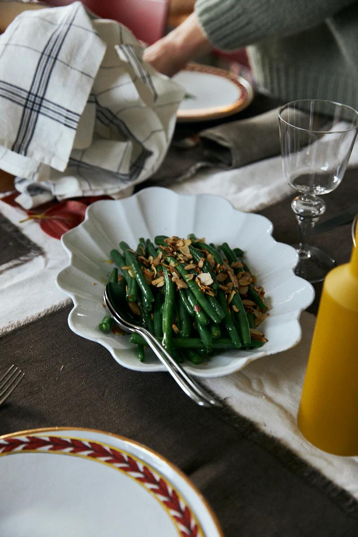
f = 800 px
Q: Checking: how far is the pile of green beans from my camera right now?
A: I'd say 88.5 centimetres.
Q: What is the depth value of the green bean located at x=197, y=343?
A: Its depth is about 85.0 centimetres.
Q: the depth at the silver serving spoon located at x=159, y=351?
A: 81.5 centimetres or so.
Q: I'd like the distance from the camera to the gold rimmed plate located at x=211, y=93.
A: 148.3 centimetres, roughly.
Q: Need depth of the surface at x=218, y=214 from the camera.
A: Depth: 106.4 centimetres.
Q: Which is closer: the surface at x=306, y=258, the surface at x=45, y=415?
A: The surface at x=45, y=415 is closest.
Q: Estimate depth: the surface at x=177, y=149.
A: About 134.3 centimetres.
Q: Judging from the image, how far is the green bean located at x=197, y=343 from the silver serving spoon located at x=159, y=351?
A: Just about 5.3 centimetres.
